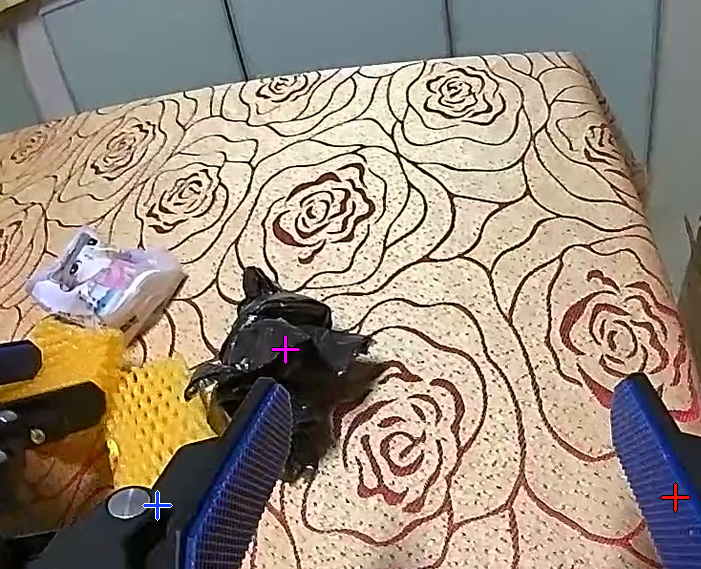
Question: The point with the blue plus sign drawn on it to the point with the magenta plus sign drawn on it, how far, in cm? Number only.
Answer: 10.7

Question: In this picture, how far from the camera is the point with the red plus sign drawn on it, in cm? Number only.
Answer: 7.8

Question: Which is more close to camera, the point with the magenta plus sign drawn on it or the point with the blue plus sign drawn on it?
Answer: point with the blue plus sign drawn on it

